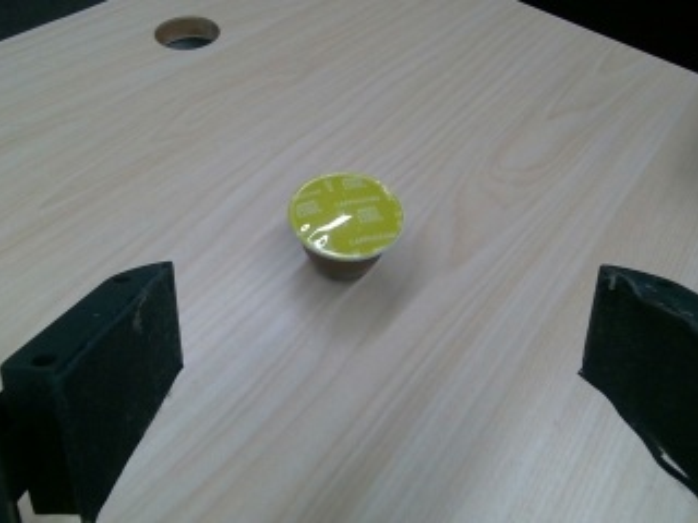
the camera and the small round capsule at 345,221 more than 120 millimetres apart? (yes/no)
yes
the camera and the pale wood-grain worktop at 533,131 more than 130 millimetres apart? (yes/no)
yes
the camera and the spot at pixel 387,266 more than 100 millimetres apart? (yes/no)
yes
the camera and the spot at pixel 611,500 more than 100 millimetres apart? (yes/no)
yes
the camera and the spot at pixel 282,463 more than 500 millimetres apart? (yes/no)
no
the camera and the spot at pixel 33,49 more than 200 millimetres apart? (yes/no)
yes
